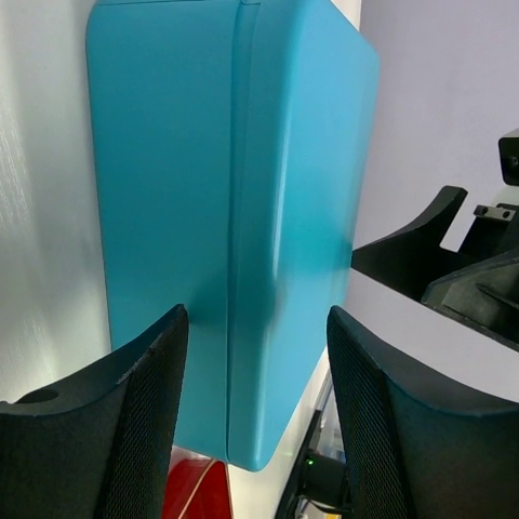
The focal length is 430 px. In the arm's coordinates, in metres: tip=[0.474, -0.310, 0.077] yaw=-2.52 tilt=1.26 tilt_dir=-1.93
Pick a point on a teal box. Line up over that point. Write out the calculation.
Teal box: at (233, 105)
Where the gripper would land: (256, 313)
Gap right in the picture ≈ -0.011 m
Gap up in the picture ≈ 0.068 m
Picture right, in the arm's axes = (cos(yaw), sin(yaw)) = (cos(-2.52), sin(-2.52)) = (-0.813, -0.582)
Picture up, in the arm's axes = (-sin(yaw), cos(yaw)) = (0.582, -0.813)
Move = gap right × picture right + gap up × picture up = -0.011 × (-0.813, -0.582) + 0.068 × (0.582, -0.813) = (0.049, -0.049) m
New position = tip + move = (0.474, -0.310) + (0.049, -0.049) = (0.523, -0.359) m
Length of the move = √(0.049² + (-0.049)²) = 0.069 m
Lined up before moving (within 0.02 m)? 0.069 ≥ 0.02, so no
